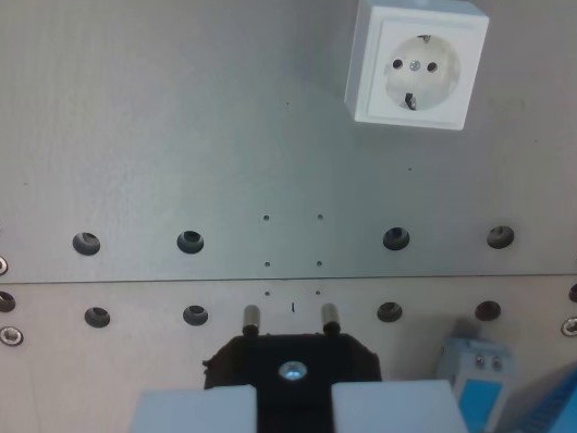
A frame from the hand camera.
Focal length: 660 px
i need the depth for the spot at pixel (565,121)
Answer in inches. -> 16 in.
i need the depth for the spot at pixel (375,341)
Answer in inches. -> 19 in.
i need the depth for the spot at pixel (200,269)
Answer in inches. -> 18 in.
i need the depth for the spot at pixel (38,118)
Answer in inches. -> 16 in.
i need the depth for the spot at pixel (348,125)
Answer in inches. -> 16 in.
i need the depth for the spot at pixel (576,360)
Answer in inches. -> 20 in.
